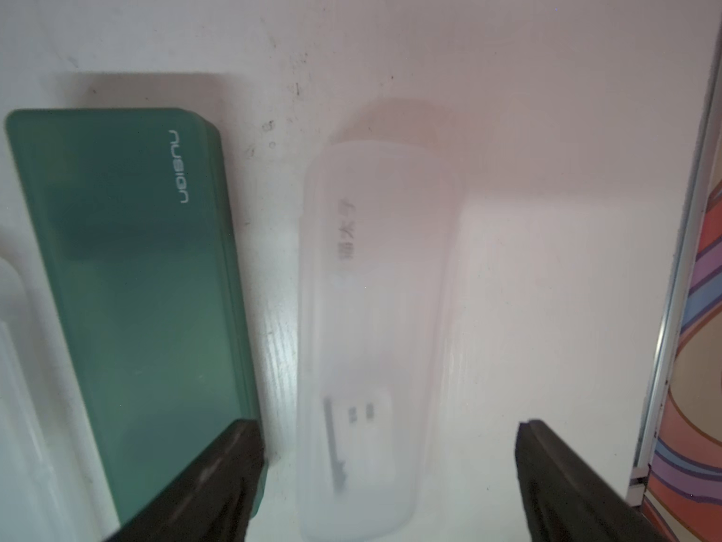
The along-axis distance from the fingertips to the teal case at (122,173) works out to 66 mm.
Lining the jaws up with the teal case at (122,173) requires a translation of 112 mm to the left and 59 mm up.
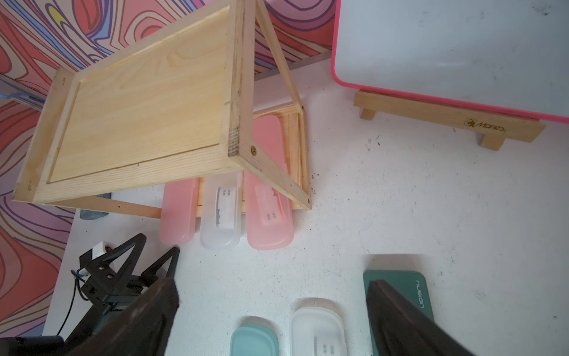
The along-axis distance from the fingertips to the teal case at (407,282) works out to 101 mm.
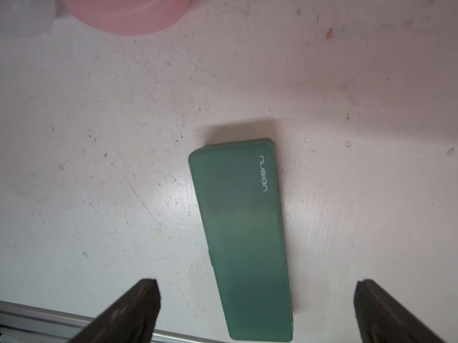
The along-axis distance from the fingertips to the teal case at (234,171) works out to 81 mm.
